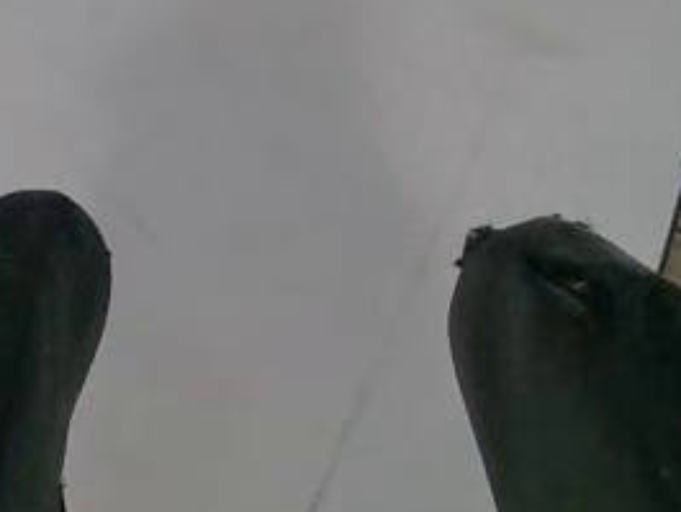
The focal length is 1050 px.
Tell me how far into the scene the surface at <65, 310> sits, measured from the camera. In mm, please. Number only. 84
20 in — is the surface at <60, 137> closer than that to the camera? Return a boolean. True
